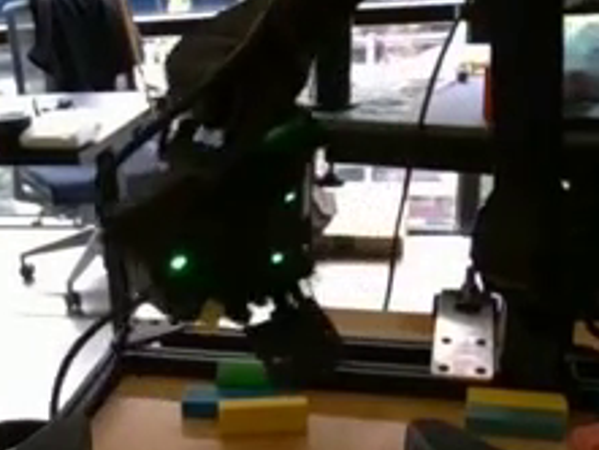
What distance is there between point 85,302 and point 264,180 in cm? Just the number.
274.7

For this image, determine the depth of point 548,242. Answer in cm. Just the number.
70.6

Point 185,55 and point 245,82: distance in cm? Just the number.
5.1

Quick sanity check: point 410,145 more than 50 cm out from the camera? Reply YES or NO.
YES

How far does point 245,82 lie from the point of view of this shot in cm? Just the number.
50.5

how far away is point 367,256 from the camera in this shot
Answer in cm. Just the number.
332.7

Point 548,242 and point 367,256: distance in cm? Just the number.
262.3

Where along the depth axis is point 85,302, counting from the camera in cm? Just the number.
315.8

